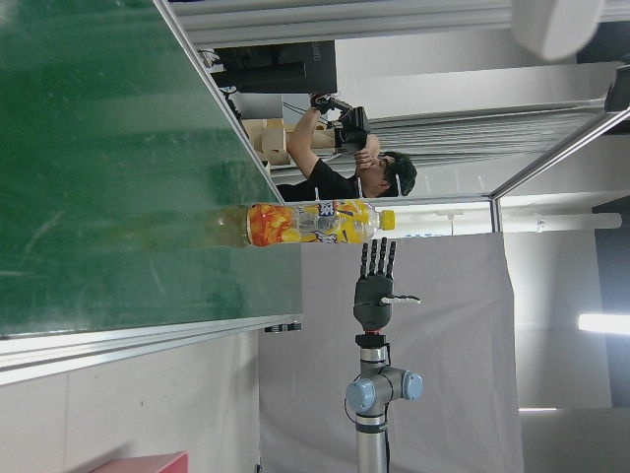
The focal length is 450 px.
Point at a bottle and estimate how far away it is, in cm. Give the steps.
Location: (333, 221)
Edges: (320, 202), (321, 241)
Size in the image = √((321 − 320)² + (241 − 202)²) = 39 px
Real size ≈ 6.5 cm
Depth = focal length × real size / size in the image = 450 × 6.5 / 39 = 75.0 cm
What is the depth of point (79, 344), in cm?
24.0
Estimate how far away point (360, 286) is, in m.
1.271
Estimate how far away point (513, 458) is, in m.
1.568
